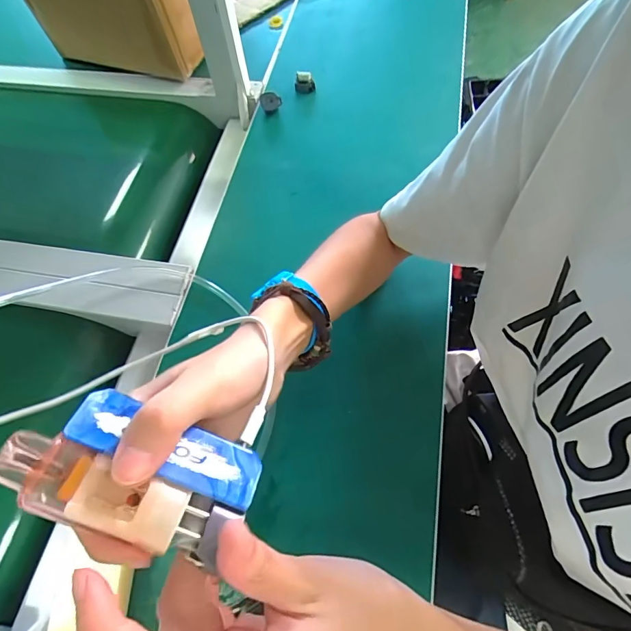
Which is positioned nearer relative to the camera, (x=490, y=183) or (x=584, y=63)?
(x=584, y=63)

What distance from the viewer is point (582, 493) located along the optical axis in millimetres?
261

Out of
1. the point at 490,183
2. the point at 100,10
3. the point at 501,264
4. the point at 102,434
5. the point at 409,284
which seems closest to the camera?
the point at 102,434

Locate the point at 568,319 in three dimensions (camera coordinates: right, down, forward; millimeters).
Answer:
(161, 3, 260)

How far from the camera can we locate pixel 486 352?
378mm

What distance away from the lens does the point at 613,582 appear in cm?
23.8

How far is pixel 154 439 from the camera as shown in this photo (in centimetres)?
15.1

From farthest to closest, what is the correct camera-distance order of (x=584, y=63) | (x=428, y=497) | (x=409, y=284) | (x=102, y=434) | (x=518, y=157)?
(x=409, y=284) → (x=428, y=497) → (x=518, y=157) → (x=584, y=63) → (x=102, y=434)

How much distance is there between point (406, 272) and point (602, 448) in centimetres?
24.6

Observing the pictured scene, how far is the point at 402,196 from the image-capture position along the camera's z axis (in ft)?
1.206

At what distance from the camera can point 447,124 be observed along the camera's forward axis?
139.2 cm

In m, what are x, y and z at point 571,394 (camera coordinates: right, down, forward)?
(0.164, 0.051, 0.262)

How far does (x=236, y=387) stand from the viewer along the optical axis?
7.41 inches

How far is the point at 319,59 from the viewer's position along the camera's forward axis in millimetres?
793

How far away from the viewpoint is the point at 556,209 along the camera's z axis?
0.251m

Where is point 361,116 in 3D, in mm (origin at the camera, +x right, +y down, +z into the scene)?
(116, -509, 1044)

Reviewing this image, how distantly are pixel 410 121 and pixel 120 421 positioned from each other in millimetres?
1330

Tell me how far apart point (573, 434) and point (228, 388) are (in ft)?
0.766

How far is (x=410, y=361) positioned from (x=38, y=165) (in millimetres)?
693

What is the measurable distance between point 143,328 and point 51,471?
33.9 centimetres

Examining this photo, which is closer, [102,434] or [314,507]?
[102,434]

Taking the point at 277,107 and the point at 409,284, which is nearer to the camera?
the point at 409,284

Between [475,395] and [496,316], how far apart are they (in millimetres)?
140
